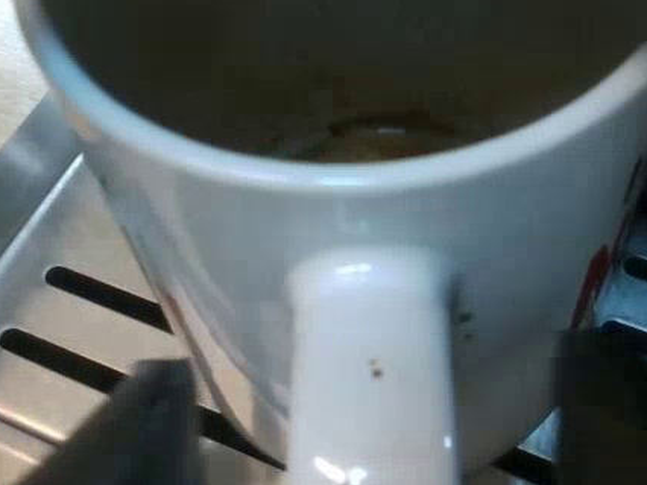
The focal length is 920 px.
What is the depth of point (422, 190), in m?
0.09
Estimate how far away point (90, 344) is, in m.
0.19
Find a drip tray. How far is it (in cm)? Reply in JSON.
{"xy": [61, 315], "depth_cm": 19.2}
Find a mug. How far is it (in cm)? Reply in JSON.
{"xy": [321, 201], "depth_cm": 9.4}
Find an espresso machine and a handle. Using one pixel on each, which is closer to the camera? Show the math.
Espresso machine: pixel (8, 332), depth ≈ 19.1 cm
Handle: pixel (372, 429), depth ≈ 8.9 cm
Depths: 8.9 < 19.1
Closer to the camera: handle
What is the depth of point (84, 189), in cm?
20.9
